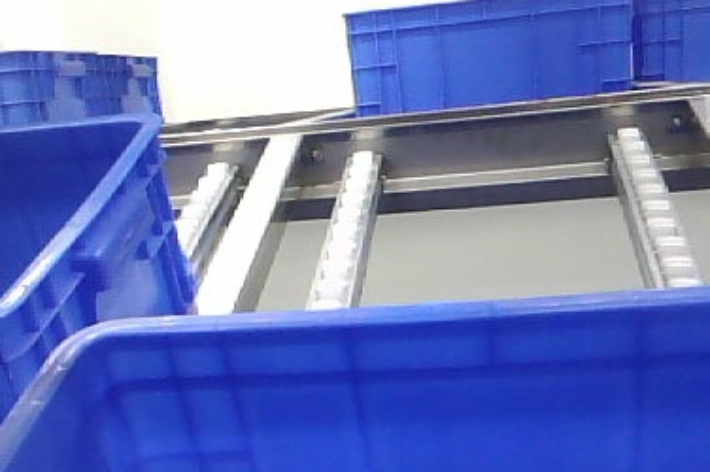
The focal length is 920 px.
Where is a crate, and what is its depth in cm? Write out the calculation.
Position in the image: (561, 42)
Endpoints: (353, 67), (629, 35)
Size in the image = sqrt((629 - 353)**2 + (67 - 35)**2) = 278 px
True size ~ 39.0 cm
Distance from the camera = focal length * true size / size in the image = 920 * 39.0 / 278 = 129.1 cm
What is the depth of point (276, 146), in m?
1.04
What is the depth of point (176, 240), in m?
0.76
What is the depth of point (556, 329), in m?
0.43
